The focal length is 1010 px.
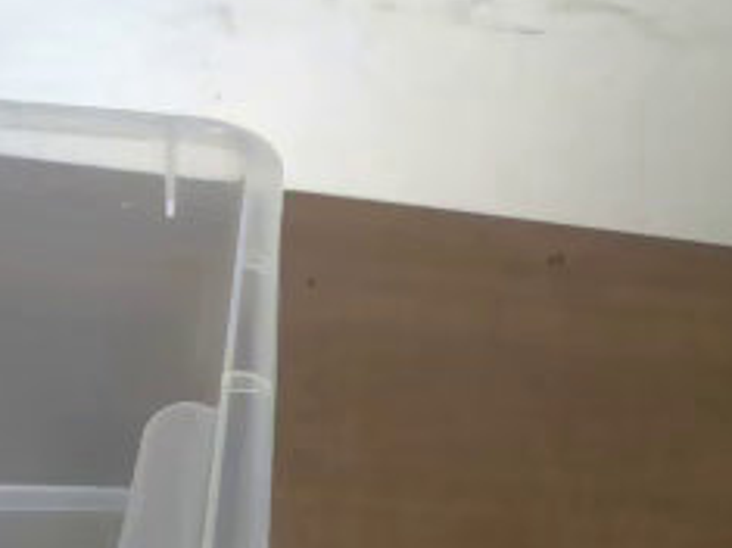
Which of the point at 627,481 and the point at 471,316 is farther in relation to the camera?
the point at 471,316

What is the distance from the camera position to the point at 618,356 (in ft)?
1.608

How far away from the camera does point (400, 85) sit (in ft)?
1.976

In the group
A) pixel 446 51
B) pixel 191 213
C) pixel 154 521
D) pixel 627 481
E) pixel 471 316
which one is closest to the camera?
pixel 154 521

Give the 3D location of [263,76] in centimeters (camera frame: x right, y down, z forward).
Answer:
(-5.7, -11.3, 60.4)

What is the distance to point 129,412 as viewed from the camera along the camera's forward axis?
35.7 centimetres

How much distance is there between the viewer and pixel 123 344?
0.345 metres

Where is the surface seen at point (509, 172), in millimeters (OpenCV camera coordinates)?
(89, -62, 622)

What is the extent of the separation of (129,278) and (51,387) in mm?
48

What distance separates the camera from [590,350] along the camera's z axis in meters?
0.490

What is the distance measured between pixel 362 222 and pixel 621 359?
0.184m

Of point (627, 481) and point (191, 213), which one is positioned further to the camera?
point (627, 481)

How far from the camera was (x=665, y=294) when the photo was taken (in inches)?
21.95

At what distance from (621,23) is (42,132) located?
0.374 meters

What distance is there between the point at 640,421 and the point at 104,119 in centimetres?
25.8

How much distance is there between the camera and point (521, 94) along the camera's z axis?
60.1cm

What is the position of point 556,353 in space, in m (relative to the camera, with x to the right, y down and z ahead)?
(0.094, 0.039, 0.487)

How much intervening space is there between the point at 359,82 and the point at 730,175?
0.235 meters

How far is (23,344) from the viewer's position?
34.1 centimetres

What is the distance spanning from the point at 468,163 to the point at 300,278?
152mm

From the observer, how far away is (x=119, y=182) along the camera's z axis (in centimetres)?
32.3

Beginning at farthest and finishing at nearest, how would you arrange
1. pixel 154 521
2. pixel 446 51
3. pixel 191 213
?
1. pixel 446 51
2. pixel 191 213
3. pixel 154 521
